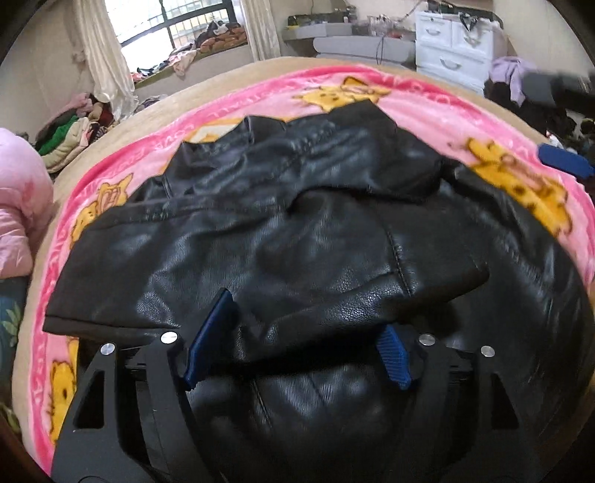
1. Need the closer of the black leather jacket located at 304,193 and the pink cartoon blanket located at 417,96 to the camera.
The nearer one is the black leather jacket.
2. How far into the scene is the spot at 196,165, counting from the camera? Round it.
Close to 28 centimetres.
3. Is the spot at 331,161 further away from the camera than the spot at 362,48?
No.
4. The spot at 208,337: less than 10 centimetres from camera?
Yes.
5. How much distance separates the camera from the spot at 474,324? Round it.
Around 11 centimetres.
